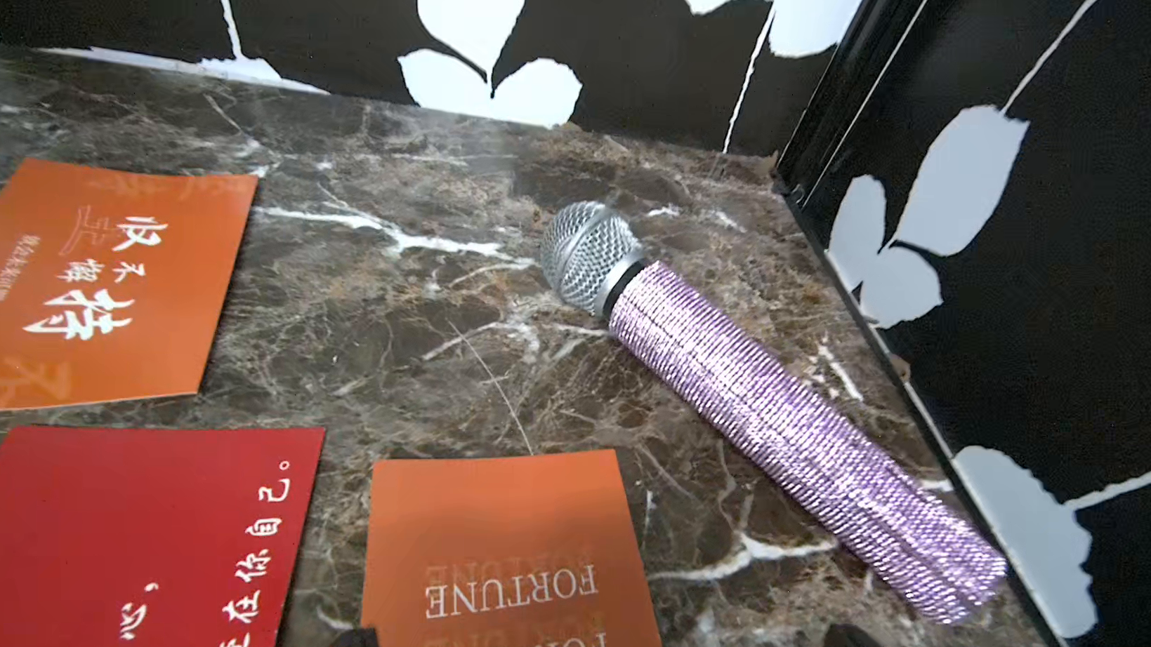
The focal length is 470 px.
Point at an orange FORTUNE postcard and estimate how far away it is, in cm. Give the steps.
Position in the image: (508, 605)
Endpoints: (362, 621), (655, 621)
Size in pixels = 655 - 362 = 293 px
Real size ≈ 10.2 cm
Distance from the camera = focal length · real size / size in pixels = 470 · 10.2 / 293 = 16.4 cm
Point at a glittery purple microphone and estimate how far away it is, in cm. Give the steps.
Position in the image: (765, 402)
Endpoints: (737, 448), (798, 378)
Size in pixels = √((798 - 737)² + (448 - 378)²) = 93 px
Real size ≈ 4.1 cm
Distance from the camera = focal length · real size / size in pixels = 470 · 4.1 / 93 = 20.7 cm
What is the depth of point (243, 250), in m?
0.236
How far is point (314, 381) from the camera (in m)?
0.204
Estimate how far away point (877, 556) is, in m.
0.204
